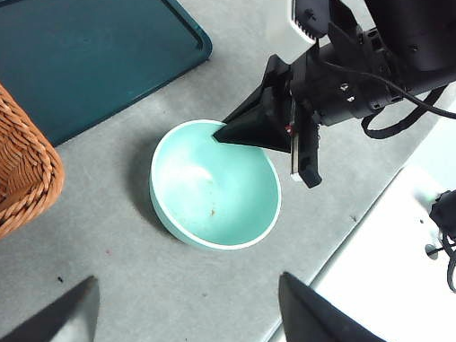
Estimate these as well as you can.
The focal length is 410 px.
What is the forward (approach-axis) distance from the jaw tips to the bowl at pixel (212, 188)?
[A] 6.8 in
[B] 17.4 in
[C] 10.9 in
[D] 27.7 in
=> C
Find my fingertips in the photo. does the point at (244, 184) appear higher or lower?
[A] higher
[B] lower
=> A
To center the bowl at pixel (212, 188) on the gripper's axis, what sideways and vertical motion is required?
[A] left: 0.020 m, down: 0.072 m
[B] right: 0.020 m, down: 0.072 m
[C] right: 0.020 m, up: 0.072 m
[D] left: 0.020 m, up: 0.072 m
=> B
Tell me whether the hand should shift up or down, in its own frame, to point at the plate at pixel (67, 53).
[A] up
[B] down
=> A
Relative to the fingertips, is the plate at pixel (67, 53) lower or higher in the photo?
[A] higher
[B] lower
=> A
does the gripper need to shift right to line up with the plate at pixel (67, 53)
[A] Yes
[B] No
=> B
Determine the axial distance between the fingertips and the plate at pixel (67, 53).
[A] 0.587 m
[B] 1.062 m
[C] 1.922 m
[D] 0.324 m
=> D
